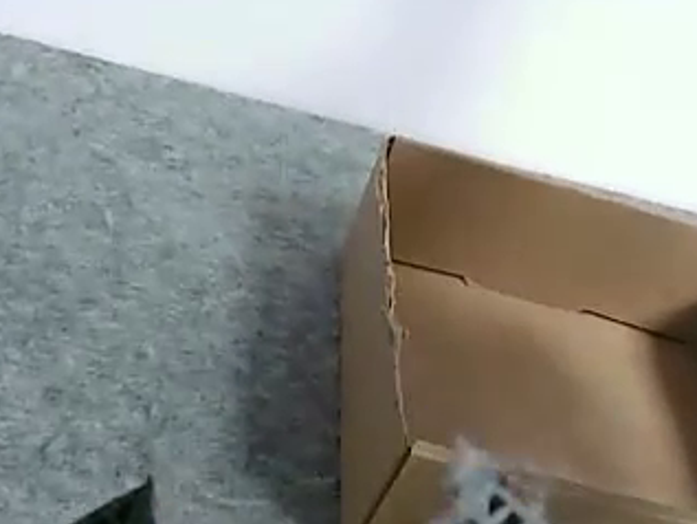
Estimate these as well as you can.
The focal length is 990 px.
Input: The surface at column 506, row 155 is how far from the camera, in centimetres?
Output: Approximately 52.9cm
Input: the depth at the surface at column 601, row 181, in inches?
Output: Approximately 21.4in
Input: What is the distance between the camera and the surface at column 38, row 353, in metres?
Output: Approximately 0.294m
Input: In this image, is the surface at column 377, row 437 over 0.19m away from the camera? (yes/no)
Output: Yes
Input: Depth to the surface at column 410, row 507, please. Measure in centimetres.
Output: Approximately 26.3cm
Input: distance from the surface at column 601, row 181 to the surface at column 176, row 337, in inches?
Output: Approximately 11.6in
